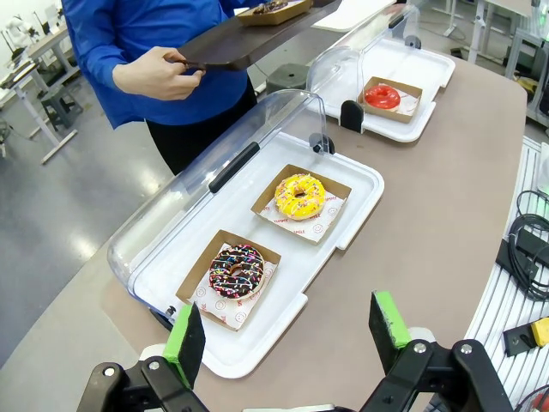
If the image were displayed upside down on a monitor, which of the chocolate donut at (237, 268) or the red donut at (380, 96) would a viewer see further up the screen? The chocolate donut
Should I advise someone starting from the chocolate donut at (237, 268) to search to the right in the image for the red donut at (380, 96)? Yes
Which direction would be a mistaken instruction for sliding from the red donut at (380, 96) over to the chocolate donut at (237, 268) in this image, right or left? Right
